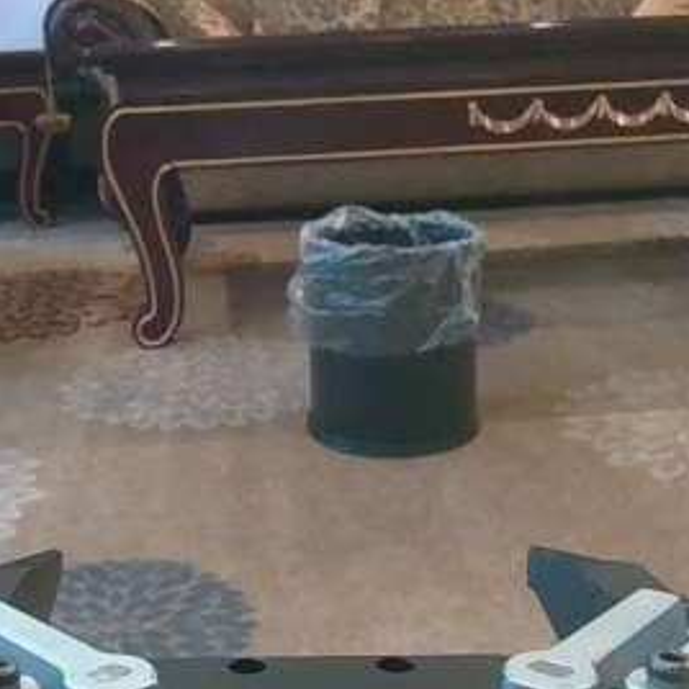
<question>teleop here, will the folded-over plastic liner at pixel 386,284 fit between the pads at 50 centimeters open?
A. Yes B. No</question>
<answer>A</answer>
